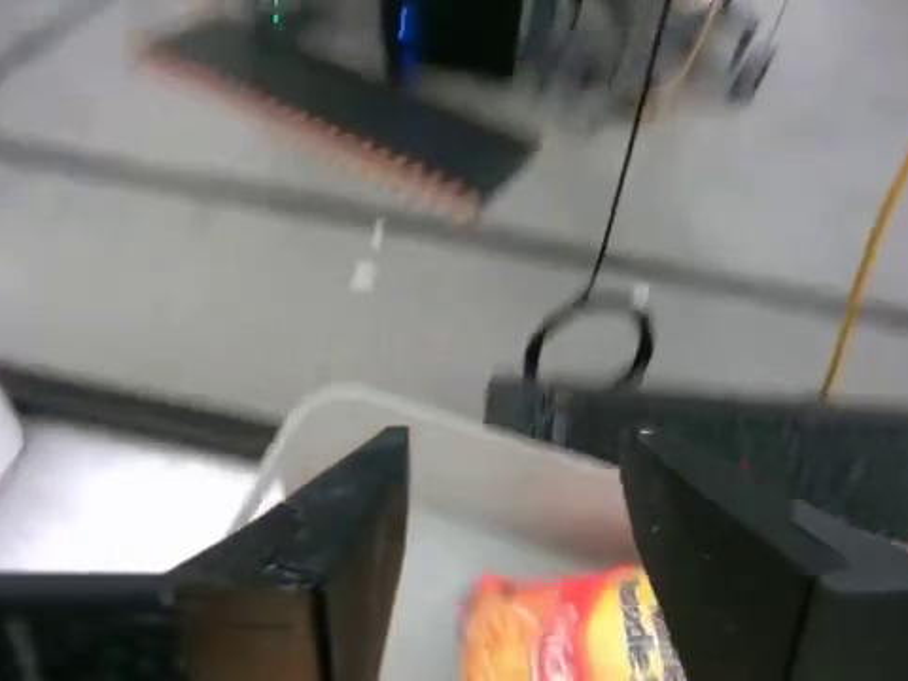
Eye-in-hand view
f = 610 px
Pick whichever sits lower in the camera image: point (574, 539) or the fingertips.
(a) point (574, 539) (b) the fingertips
a
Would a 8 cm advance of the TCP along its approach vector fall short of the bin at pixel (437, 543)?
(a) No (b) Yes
b
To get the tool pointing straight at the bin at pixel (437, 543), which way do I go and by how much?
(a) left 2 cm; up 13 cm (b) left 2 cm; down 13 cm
b
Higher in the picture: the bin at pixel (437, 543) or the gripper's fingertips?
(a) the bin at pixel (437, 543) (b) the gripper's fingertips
b
